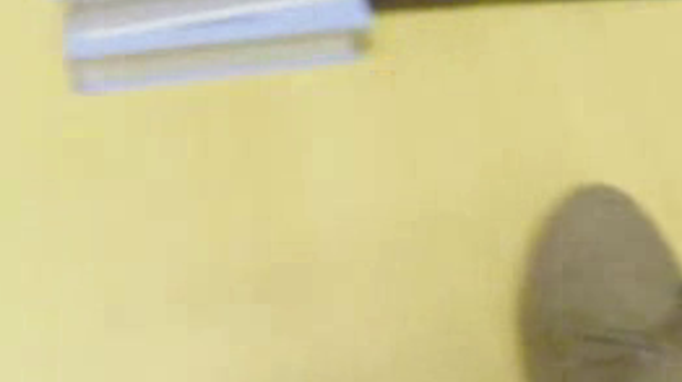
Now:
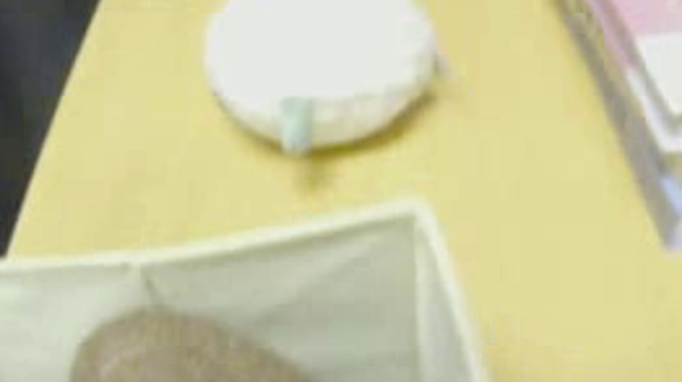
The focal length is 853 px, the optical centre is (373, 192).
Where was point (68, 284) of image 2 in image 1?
out of view
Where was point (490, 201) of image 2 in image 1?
out of view
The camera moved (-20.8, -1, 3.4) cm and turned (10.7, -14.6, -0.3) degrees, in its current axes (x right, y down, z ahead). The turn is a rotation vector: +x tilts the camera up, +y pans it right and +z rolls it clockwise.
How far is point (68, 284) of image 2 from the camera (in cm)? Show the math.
Match in image 1: out of view, so can't triangulate
Depth ≈ 27.0 cm
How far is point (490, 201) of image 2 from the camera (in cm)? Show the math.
Match in image 1: out of view, so can't triangulate
Depth ≈ 48.9 cm
